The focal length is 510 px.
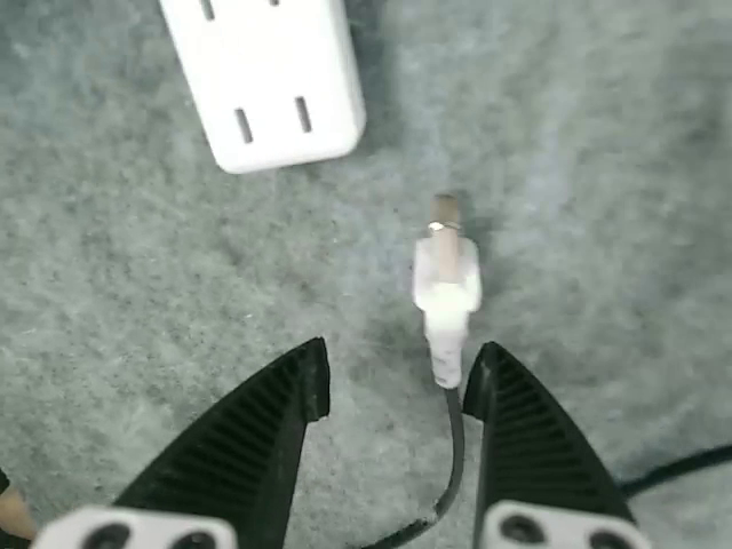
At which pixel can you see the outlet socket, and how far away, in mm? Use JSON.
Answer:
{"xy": [270, 80], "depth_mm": 93}

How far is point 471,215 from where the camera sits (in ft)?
0.407

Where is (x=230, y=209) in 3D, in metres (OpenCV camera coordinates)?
(-0.036, -0.016, 0.128)

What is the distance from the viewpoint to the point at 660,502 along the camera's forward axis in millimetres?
167

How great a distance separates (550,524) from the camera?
0.075 metres

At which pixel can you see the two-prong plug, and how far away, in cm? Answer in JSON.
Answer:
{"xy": [447, 281], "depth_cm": 11.4}

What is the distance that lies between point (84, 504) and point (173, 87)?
159 mm

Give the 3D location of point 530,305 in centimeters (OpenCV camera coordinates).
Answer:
(4.0, 0.8, 13.5)

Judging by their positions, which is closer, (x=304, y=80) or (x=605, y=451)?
(x=304, y=80)

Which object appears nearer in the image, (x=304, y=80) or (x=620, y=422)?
(x=304, y=80)

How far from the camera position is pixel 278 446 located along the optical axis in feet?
0.310

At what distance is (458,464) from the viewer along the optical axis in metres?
0.165

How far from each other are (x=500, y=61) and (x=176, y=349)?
4.53 inches

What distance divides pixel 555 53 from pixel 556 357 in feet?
0.256

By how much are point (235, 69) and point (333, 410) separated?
0.335ft

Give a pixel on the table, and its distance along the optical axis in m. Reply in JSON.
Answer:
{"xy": [596, 137], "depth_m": 0.113}

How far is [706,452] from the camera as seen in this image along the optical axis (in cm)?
15.3

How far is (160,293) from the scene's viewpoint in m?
0.141

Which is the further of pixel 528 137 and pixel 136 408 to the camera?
pixel 136 408

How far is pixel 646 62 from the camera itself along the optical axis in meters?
0.105
